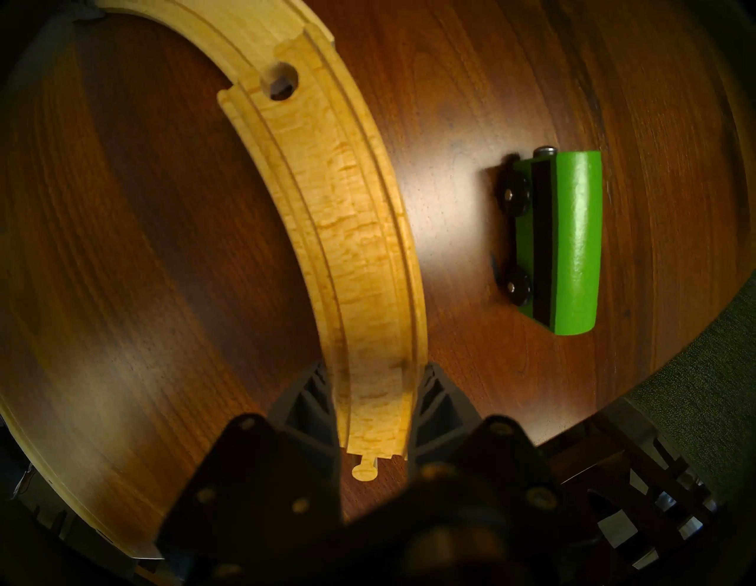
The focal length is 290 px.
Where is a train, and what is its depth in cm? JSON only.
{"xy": [560, 241], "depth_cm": 10.1}
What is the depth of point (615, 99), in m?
0.118
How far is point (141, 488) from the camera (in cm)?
16.1
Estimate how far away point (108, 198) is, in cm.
11.0
